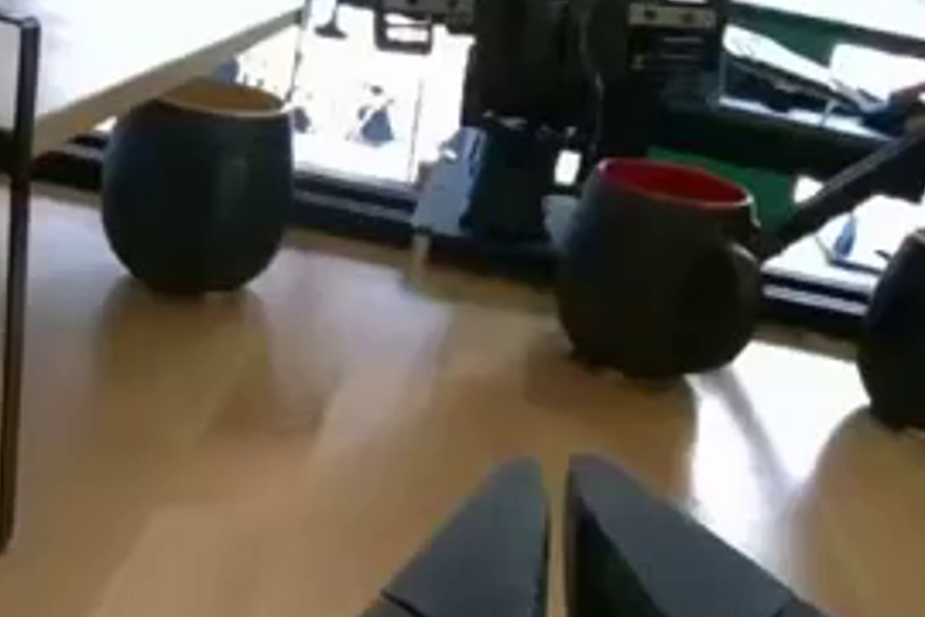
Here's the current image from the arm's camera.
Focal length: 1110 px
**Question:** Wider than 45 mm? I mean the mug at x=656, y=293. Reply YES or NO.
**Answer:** YES

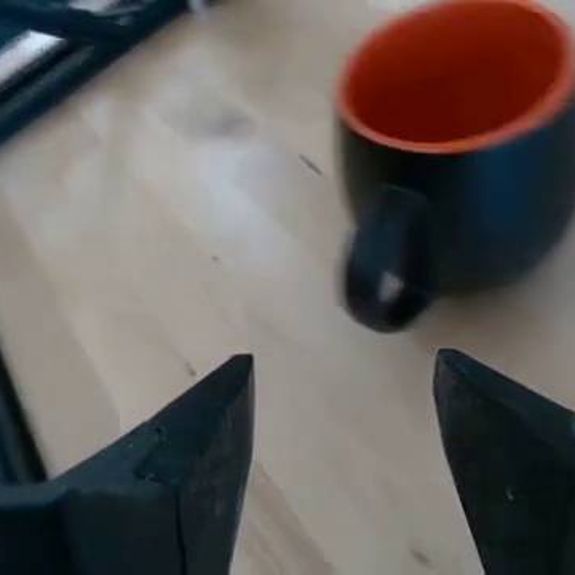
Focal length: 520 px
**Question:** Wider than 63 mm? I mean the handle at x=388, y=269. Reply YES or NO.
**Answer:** NO

